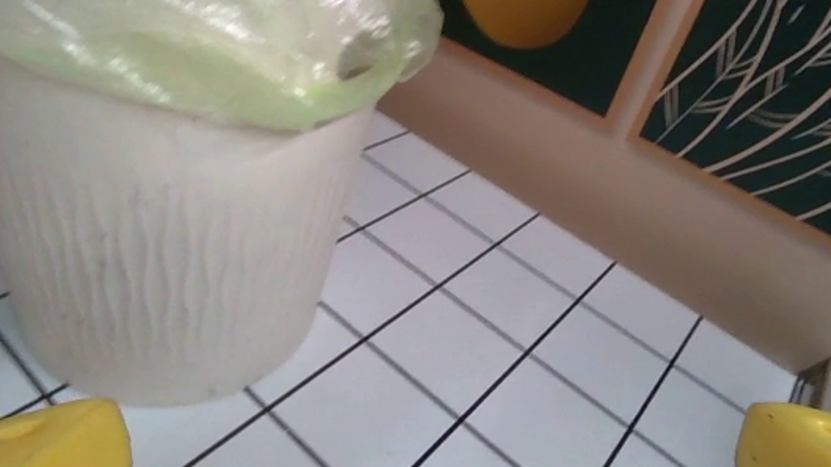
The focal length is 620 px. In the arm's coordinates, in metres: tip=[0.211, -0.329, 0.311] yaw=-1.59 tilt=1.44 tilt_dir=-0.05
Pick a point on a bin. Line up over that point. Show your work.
Bin: at (161, 217)
Going straight down, the gripper lands: below the image
Gap right in the image ≈ -0.106 m
Gap up in the image ≈ 0.192 m
Image right, in the arm's axes = (cos(yaw), sin(yaw)) = (cos(-1.59), sin(-1.59)) = (-0.019, -1.000)
Image up, in the arm's axes = (-sin(yaw), cos(yaw)) = (1.000, -0.019)
Move = gap right × image right + gap up × image up = -0.106 × (-0.019, -1.000) + 0.192 × (1.000, -0.019) = (0.194, 0.102) m
Goal = tip + move = (0.211, -0.329) + (0.194, 0.102) = (0.405, -0.227) m
Distance to move = √(0.194² + 0.102²) = 0.219 m
Lined up already (within 0.02 m)? 0.219 ≥ 0.02, so no
